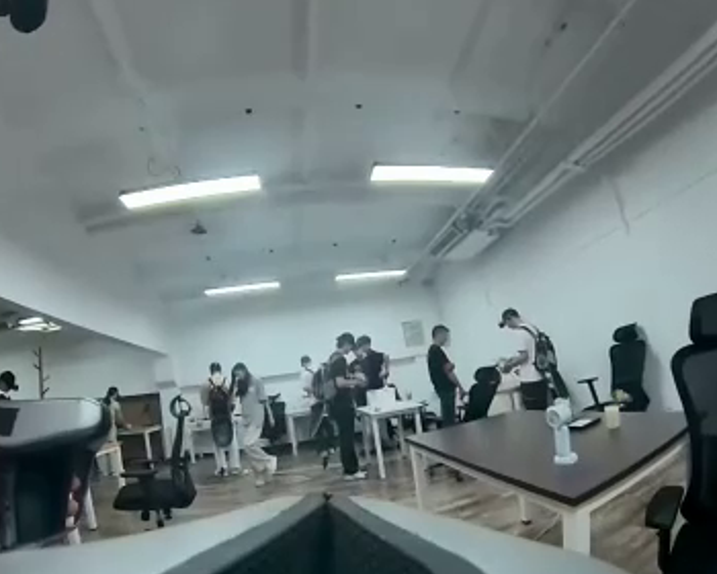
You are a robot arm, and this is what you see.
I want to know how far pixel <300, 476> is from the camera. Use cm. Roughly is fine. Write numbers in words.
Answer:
three hundred thirty-nine centimetres
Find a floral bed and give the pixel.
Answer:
not in frame
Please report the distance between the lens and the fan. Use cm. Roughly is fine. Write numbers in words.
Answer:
seventy-nine centimetres
